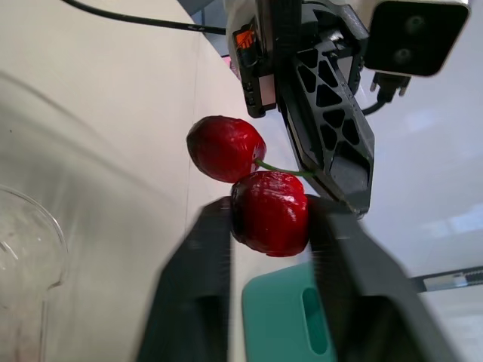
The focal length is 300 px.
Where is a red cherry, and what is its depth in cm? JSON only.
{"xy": [269, 199], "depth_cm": 8.9}
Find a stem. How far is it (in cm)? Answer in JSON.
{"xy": [306, 173], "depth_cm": 11.4}
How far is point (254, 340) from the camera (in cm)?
38.8
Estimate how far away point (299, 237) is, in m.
0.087
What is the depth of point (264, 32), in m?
0.123
